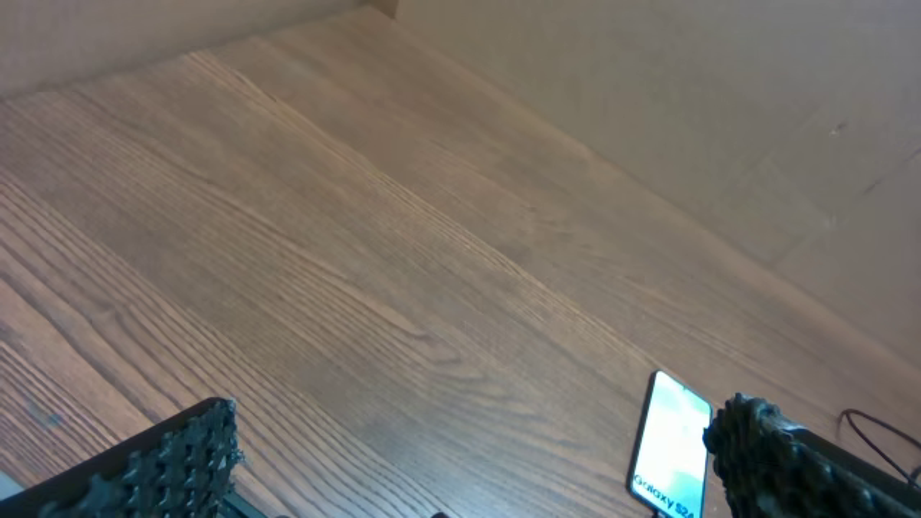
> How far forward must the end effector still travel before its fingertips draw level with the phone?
Around 24 cm forward.
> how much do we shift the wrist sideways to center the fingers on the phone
About 20 cm right, I think.
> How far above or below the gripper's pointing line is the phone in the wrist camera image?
Go 32 cm down.
